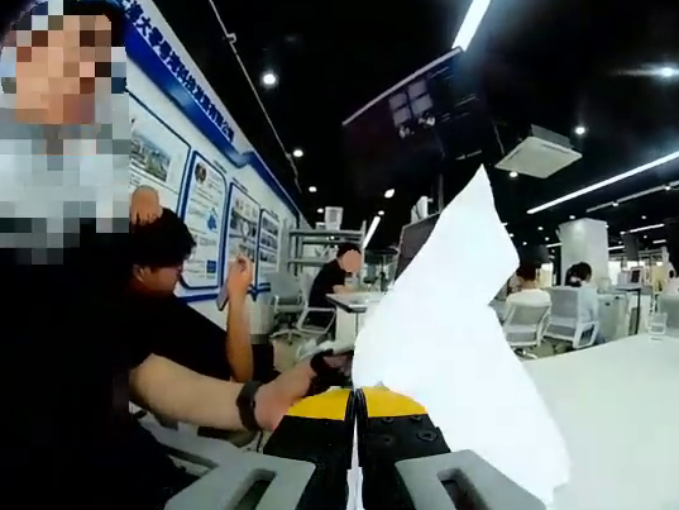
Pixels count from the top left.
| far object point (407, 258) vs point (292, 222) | point (292, 222) |
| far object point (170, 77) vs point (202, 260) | point (202, 260) |
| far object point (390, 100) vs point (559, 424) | point (390, 100) |
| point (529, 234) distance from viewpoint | 16.1 ft |
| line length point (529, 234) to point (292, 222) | 17.2 ft |
